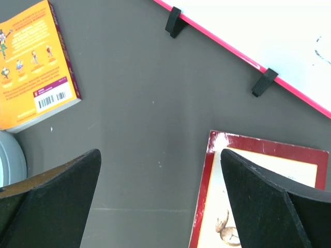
fingertips to the red-bordered book near x=217, y=193 along approach axis ... 0.8 cm
the orange book near x=30, y=67 lateral side ... left
the red-bordered book near x=217, y=193 left-right offset ... 6.3 cm to the right
